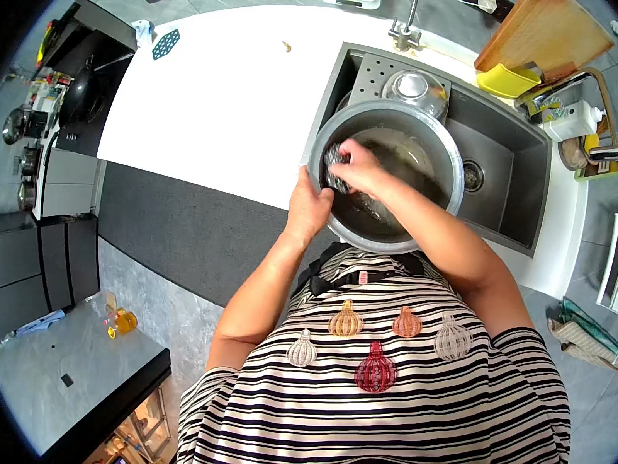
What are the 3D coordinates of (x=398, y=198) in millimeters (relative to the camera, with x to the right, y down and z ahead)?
(128, -48, 325)

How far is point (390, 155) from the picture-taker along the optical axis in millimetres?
494

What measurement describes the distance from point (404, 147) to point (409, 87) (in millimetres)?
146

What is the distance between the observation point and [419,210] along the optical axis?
12.08 inches

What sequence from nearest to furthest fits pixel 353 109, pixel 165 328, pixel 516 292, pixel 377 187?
pixel 516 292, pixel 377 187, pixel 353 109, pixel 165 328

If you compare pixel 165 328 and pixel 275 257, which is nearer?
pixel 275 257

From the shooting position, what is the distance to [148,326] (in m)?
1.724

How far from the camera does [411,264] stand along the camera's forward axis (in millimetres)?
357

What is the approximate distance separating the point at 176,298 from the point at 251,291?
1.666 m

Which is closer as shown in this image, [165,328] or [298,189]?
[298,189]

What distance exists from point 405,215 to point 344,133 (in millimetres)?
218

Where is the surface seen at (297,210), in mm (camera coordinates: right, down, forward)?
(-18, -33, 371)

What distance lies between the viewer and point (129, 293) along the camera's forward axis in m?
1.727

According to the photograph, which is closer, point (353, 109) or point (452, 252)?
point (452, 252)

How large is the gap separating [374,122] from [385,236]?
0.236 m

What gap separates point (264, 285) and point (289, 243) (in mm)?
74

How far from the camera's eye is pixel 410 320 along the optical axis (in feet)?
0.712

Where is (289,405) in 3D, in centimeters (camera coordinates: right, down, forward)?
(-2.1, 15.1, 16.8)

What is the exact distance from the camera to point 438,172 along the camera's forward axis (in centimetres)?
42.4

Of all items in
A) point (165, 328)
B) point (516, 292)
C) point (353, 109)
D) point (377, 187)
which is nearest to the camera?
point (516, 292)

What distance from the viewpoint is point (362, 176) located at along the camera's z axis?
349mm

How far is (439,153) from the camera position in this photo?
1.302ft

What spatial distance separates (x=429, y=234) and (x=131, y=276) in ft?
7.541
